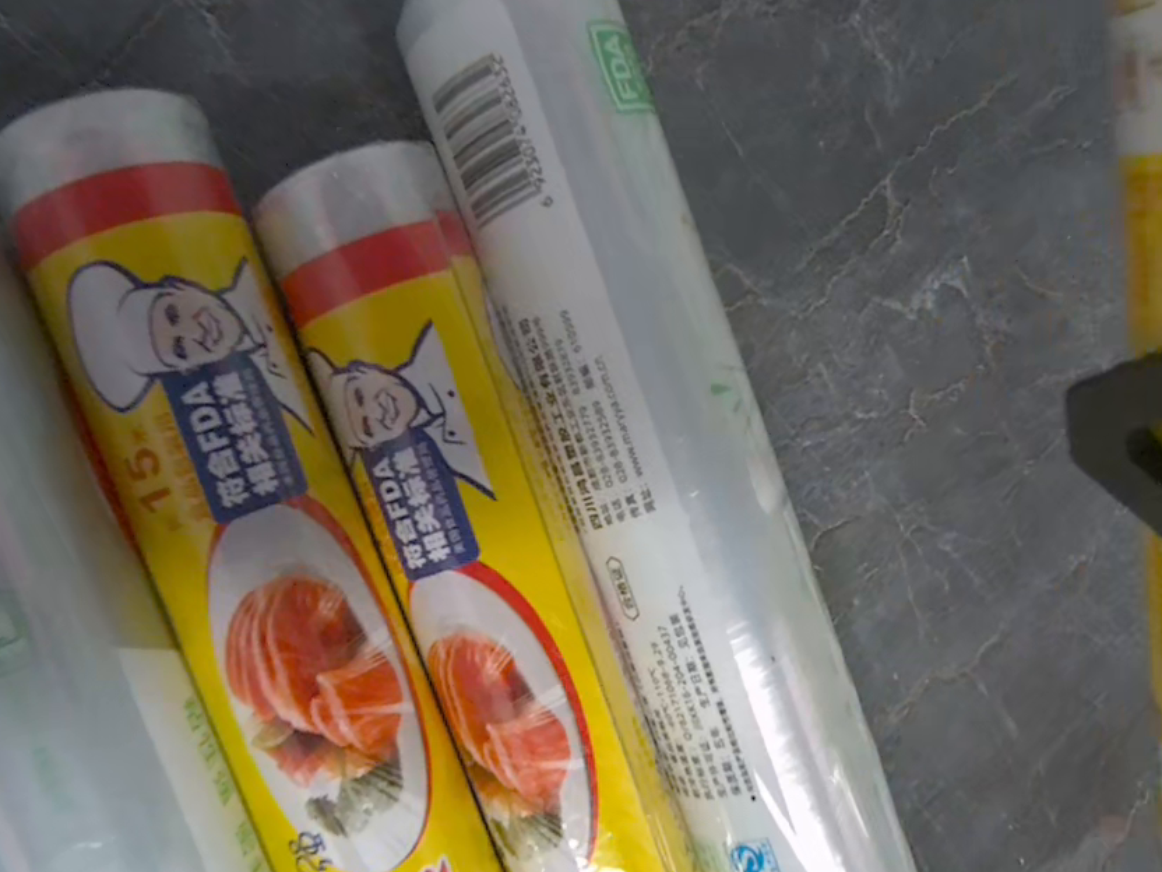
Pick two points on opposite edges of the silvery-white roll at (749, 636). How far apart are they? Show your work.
Physical size: about 4.4 cm
Edge pixels: (633, 677), (825, 610)
Size in pixels = sqrt((825 - 633)^2 + (677 - 610)^2) = 203 px
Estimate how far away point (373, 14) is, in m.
0.219
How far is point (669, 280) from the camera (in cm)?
19.3
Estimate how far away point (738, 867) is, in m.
0.204
